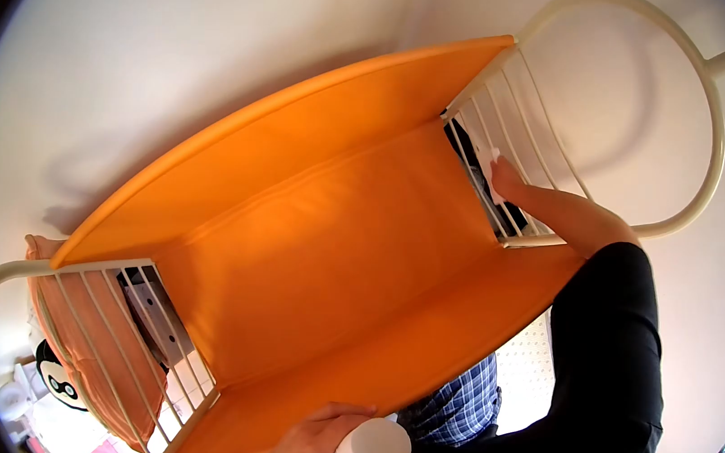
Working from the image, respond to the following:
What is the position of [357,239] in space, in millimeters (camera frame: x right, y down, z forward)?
(-10, 25, 542)

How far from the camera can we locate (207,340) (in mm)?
502

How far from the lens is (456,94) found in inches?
19.05

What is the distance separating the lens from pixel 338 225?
1.783 ft

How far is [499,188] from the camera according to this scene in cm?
47.2

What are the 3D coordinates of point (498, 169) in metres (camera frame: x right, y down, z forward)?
(0.267, -0.113, 0.489)

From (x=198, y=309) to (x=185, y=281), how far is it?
69 mm

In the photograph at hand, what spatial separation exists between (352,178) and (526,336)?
1.820ft

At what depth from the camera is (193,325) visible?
0.509 meters

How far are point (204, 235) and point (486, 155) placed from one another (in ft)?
2.020

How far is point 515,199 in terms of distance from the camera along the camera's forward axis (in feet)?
1.409

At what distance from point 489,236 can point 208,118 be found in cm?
59.4

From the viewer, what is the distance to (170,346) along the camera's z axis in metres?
0.523

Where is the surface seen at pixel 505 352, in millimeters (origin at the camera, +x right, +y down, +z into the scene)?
(330, 295, 534)

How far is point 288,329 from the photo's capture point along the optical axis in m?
0.515

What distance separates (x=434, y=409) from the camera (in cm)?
33.7
